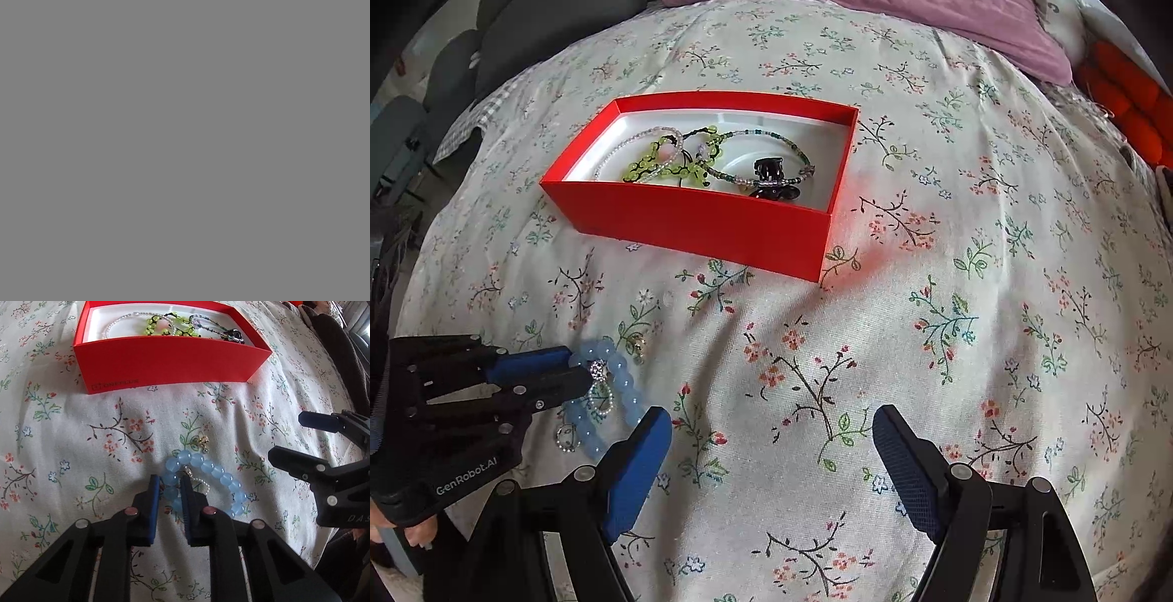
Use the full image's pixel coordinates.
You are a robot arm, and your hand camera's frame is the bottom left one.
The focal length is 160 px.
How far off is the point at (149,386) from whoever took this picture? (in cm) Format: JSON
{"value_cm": 13}
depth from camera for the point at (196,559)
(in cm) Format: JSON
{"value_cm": 11}
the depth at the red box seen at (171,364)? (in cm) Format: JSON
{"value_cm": 12}
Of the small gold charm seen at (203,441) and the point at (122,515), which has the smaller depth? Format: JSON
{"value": "point at (122,515)"}
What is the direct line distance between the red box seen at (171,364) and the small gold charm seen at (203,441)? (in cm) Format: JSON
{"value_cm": 7}
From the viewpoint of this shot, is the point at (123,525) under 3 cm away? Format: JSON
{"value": false}
